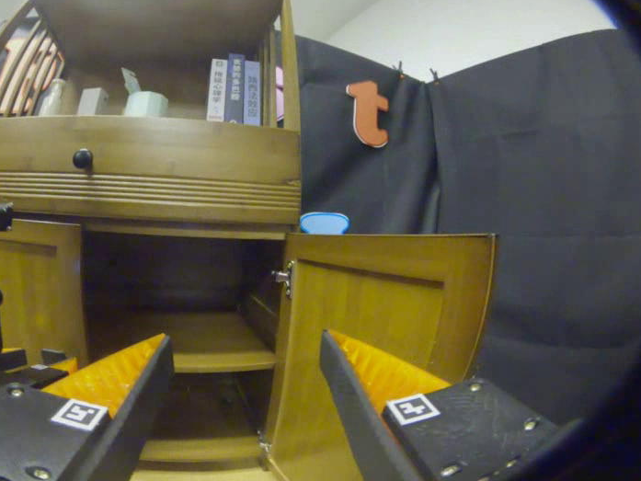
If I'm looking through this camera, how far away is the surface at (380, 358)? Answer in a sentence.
The surface at (380, 358) appears at a camera distance of 12.4 centimetres.

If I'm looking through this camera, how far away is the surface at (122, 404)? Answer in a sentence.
The surface at (122, 404) appears at a camera distance of 6.9 centimetres.

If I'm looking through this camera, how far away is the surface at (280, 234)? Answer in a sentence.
The surface at (280, 234) appears at a camera distance of 37.5 centimetres.

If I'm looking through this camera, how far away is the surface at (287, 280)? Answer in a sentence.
The surface at (287, 280) appears at a camera distance of 35.9 centimetres.

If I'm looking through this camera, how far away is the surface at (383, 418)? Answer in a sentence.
The surface at (383, 418) appears at a camera distance of 8.0 centimetres.

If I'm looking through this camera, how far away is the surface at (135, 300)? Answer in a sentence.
The surface at (135, 300) appears at a camera distance of 63.1 centimetres.

